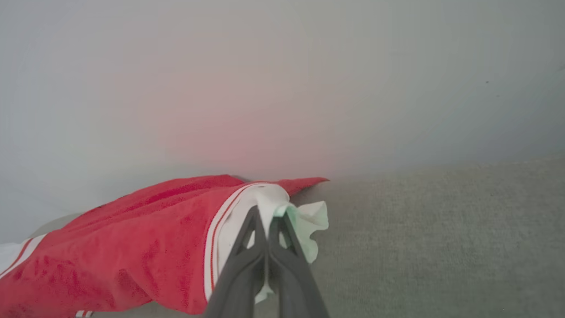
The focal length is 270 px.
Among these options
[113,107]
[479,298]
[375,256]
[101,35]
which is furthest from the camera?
[113,107]

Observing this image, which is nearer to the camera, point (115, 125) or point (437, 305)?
point (437, 305)

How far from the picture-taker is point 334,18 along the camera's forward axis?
0.259 m

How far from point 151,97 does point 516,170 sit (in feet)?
1.259

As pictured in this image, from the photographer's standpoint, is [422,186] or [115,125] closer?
[422,186]

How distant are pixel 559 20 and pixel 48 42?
51.0 centimetres

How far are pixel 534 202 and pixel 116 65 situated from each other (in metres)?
0.413

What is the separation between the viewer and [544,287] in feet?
0.524

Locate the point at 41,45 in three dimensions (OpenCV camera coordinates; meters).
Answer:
(-0.277, -0.131, 0.294)

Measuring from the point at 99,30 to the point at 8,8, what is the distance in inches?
3.74

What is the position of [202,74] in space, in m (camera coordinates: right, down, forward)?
(-0.093, -0.098, 0.316)

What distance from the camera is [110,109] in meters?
0.372

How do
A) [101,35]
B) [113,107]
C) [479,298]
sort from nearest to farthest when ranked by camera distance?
[479,298] → [101,35] → [113,107]

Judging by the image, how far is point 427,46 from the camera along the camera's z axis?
0.274 m

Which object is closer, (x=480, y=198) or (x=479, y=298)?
(x=479, y=298)

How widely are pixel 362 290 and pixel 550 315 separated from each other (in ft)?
0.330

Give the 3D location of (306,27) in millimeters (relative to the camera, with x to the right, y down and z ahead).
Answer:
(23, -125, 267)

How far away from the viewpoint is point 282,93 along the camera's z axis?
0.330 m

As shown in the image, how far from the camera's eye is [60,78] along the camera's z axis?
332 mm

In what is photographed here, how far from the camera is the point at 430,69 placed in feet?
0.965

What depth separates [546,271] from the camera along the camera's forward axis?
0.164m

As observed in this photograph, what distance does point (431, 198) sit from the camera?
0.226m

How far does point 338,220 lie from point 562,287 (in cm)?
14.1
